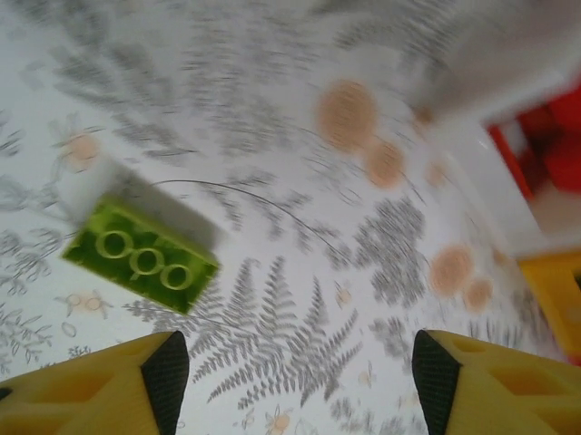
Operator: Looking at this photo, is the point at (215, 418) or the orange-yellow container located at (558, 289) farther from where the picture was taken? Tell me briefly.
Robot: The orange-yellow container located at (558, 289) is more distant.
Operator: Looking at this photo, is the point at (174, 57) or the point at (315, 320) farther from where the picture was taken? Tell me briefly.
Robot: The point at (315, 320) is more distant.
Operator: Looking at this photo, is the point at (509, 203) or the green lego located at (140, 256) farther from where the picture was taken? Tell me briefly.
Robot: The point at (509, 203) is more distant.
